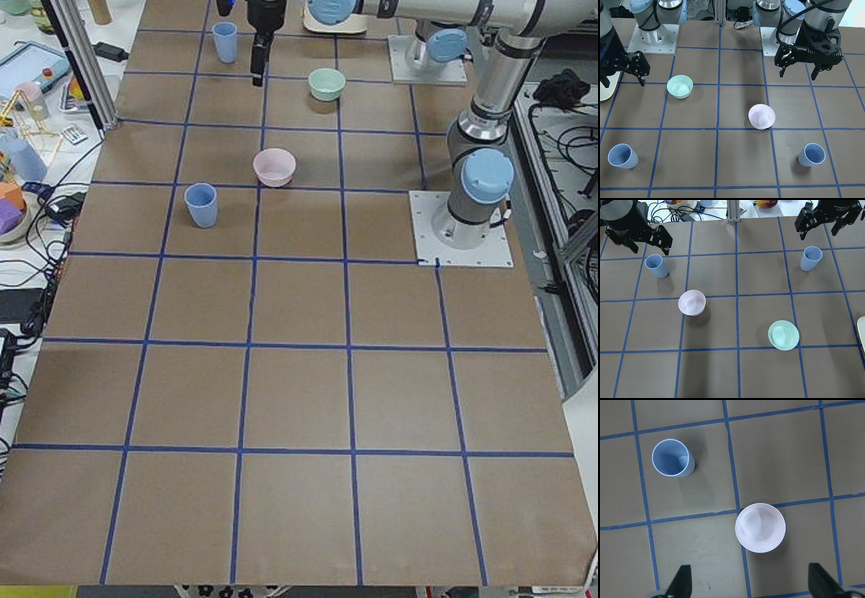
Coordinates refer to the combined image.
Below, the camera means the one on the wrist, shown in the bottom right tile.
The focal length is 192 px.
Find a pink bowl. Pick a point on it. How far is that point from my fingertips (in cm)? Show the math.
Where the fingertips would meet: pixel (748, 568), depth ≈ 16.0 cm
Pink bowl: pixel (760, 528), depth ≈ 50.4 cm
Ahead = object depth − fingertip depth = 50.4 − 16.0 = 34.4 cm
Right of the fingertips ≈ 5.8 cm
Down from the fingertips ≈ 1.8 cm
Total distance = √(ahead² + right² + down²) = √(34.4² + 5.8² + 1.8²) = 34.9 cm
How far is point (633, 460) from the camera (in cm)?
51.4
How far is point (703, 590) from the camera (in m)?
0.515
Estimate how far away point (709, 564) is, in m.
0.513
